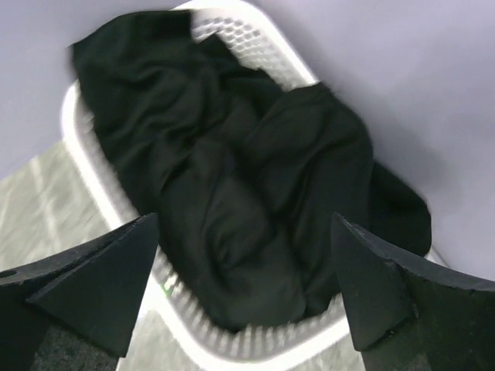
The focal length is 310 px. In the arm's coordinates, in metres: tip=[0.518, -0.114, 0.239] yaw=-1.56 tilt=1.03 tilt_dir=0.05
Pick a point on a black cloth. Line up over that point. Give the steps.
Black cloth: pixel (244, 165)
Going straight down, the gripper lands at: (256, 225)
Gap right in the image: about -0.012 m
Gap up in the image: about 0.055 m
Image right, in the arm's axes = (cos(yaw), sin(yaw)) = (cos(-1.56), sin(-1.56)) = (0.011, -1.000)
Image up, in the arm's axes = (-sin(yaw), cos(yaw)) = (1.000, 0.011)
Move = gap right * image right + gap up * image up = -0.012 * (0.011, -1.000) + 0.055 * (1.000, 0.011) = (0.055, 0.013) m
Target = tip + move = (0.518, -0.114) + (0.055, 0.013) = (0.573, -0.101) m
Length of the move = sqrt(0.055^2 + 0.013^2) = 0.057 m
Lined up before moving (within 0.02 m)? 0.057 >= 0.02, so no
